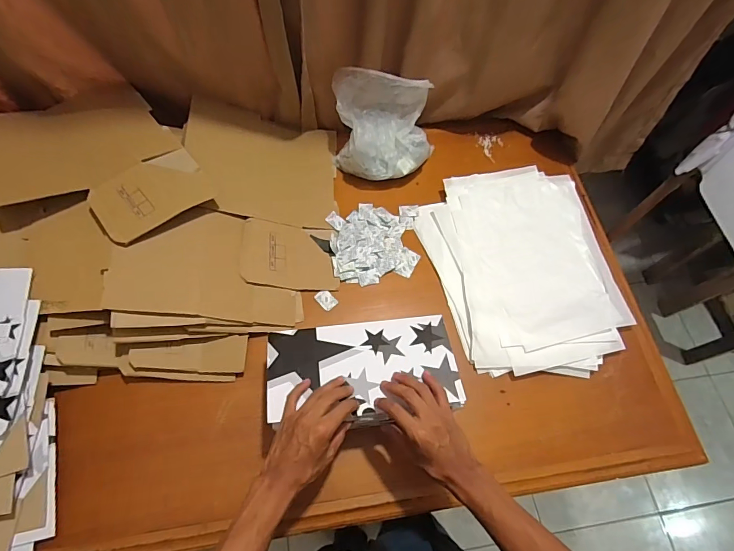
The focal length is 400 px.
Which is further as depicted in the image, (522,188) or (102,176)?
(522,188)

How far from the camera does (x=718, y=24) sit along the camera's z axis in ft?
2.58

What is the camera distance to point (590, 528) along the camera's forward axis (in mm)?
1307

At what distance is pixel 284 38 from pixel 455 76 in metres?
0.36

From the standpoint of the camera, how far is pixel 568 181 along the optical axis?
2.935 ft

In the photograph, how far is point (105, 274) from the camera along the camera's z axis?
2.101ft

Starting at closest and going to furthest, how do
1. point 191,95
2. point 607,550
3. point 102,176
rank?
1. point 102,176
2. point 191,95
3. point 607,550

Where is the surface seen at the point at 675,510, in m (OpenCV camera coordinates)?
(1.046, 0.800, 1.358)

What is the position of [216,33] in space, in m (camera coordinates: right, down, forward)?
(-0.258, -0.411, 0.701)

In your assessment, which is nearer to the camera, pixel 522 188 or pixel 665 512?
pixel 522 188

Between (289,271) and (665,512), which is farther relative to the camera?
(665,512)

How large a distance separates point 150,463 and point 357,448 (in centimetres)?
33.6

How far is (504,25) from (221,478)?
91.4cm

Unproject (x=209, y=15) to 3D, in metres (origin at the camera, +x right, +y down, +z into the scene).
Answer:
(-0.257, -0.422, 0.668)

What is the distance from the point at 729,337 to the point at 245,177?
172.3cm

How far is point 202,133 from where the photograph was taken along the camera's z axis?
2.671 feet

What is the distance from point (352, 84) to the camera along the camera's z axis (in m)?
0.80

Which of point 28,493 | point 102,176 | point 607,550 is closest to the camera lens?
point 28,493

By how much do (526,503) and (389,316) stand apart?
3.293ft

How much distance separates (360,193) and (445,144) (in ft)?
0.83

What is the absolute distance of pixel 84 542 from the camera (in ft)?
1.88

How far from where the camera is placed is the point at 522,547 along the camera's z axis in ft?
1.40

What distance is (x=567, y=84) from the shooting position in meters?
0.81
